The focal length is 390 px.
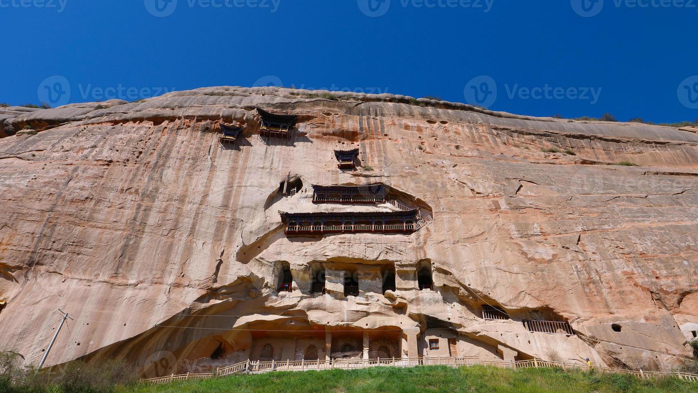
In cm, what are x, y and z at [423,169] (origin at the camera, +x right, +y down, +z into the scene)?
(475, -172, 2456)

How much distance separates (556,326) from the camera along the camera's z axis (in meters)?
17.6

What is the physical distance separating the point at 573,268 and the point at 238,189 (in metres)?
17.8

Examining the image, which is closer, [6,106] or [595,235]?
[595,235]

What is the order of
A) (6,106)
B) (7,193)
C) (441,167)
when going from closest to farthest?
(7,193), (441,167), (6,106)

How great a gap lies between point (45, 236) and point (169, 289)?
5.85 metres

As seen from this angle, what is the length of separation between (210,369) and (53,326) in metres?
6.51

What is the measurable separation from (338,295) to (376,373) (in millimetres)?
5612

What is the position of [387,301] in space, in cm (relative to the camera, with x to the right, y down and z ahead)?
(196, 540, 1986)

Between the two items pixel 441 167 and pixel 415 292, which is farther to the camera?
pixel 441 167

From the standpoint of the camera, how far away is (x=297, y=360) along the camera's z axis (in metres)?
18.9

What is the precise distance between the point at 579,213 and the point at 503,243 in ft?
15.9

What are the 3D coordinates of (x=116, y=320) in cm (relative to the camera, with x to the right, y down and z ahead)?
(-929, 494, 1545)

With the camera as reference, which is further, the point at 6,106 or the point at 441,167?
the point at 6,106

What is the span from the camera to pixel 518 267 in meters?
18.6

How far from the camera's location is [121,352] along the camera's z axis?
15188 millimetres

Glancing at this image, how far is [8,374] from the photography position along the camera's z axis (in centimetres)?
1101

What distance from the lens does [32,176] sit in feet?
62.9

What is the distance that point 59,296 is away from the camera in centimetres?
1540

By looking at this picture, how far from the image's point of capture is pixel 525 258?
18.9 m

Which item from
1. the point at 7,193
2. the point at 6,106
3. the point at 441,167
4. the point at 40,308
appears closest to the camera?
the point at 40,308

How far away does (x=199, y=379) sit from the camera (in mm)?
14750

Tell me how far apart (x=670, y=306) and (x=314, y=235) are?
16878mm
